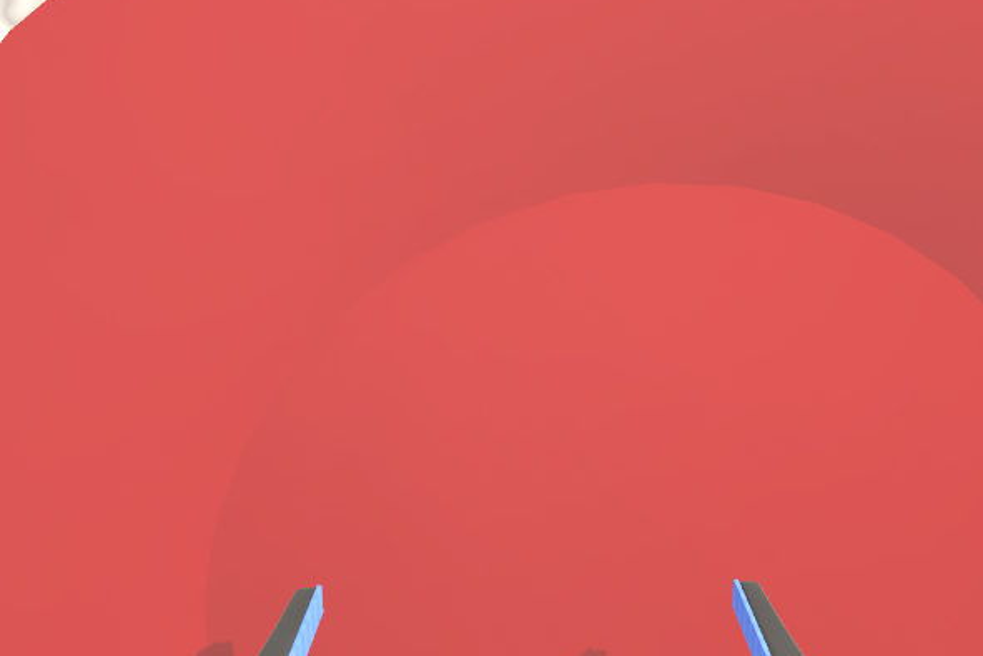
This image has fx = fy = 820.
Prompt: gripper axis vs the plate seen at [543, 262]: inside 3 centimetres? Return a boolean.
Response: False

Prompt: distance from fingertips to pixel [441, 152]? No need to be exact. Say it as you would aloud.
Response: Seven centimetres

